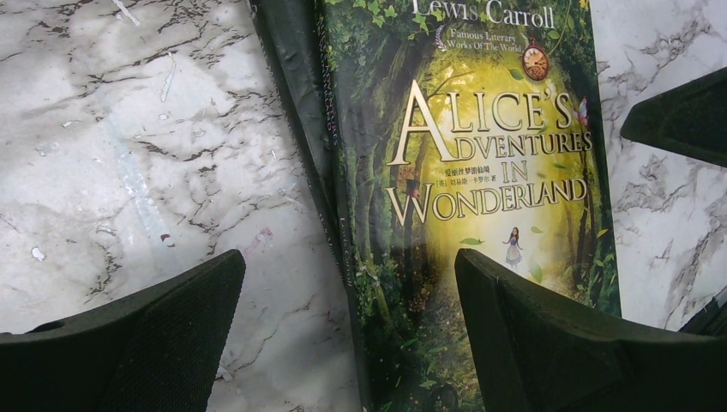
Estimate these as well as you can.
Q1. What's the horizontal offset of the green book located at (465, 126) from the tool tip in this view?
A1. right by 5.2 centimeters

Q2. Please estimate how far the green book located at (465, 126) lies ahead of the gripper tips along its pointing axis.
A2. 5.2 centimeters

